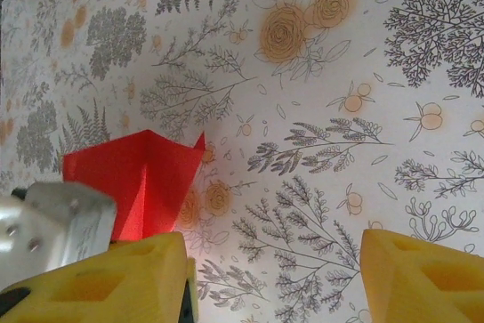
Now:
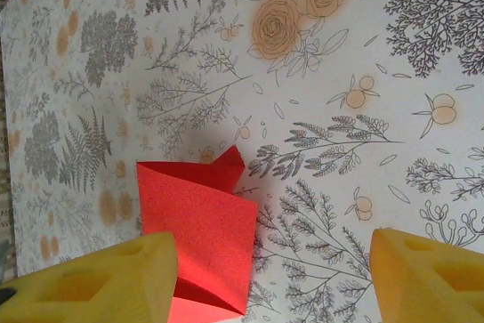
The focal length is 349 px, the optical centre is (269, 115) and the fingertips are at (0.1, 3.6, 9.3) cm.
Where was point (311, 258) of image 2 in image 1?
[302, 249]
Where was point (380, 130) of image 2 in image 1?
[373, 132]
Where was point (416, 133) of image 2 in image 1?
[406, 136]
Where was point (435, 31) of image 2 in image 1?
[428, 47]
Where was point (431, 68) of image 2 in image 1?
[423, 80]
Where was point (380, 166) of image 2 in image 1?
[372, 165]
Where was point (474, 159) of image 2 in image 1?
[456, 162]
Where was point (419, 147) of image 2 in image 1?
[408, 149]
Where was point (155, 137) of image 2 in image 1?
[156, 131]
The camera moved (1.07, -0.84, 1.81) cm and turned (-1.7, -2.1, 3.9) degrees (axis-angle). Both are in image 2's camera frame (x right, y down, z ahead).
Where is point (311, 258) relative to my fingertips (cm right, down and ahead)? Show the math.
In image 1: (302, 249)
Lens distortion: small
With the camera's turn undone = (302, 249) rotated by (1.7, 2.1, -3.9) degrees = (323, 235)
Disparity in y = 235 - 258 = -23 px
Pixels from centre = 235 - 115 = 120 px
Depth = (focal length * move down - pixels from centre * move ahead) / disparity = (349 * (-0.84) - 120 * 1.81) / (-23) = (-293.16 - 217.2) / (-23) = -510.36 / (-23) = 22.2 cm
Right of the camera = (x - centre x) * depth / focal length = (311 - 269) * 22.2 / 349 = 2.7 cm
Down from the camera = (y - centre y) * depth / focal length = (258 - 115) * 22.2 / 349 = 9.1 cm
From the fingertips = (right, down, depth) - fingertips = (2.7, 9.1, 22.2) - (0.1, 3.6, 9.3) = (2.6, 5.5, 12.9) cm
Between the fingers? no
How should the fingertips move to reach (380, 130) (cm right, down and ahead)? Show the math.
In image 1: (373, 132)
Lens distortion: small
With the camera's turn undone = (373, 132) rotated by (1.7, 2.1, -3.9) degrees = (388, 114)
Disparity in y = 114 - 130 = -16 px
Pixels from centre = 114 - 115 = -1 px
Depth = (focal length * move down - pixels from centre * move ahead) / disparity = (349 * (-0.84) - (-1) * 1.81) / (-16) = (-293.16 - (-1.81)) / (-16) = -291.35 / (-16) = 18.2 cm
Right of the camera = (x - centre x) * depth / focal length = (380 - 269) * 18.2 / 349 = 5.8 cm
Down from the camera = (y - centre y) * depth / focal length = (130 - 115) * 18.2 / 349 = 0.8 cm
From the fingertips = (right, down, depth) - fingertips = (5.8, 0.8, 18.2) - (0.1, 3.6, 9.3) = (5.7, -2.8, 8.9) cm
Between the fingers? no
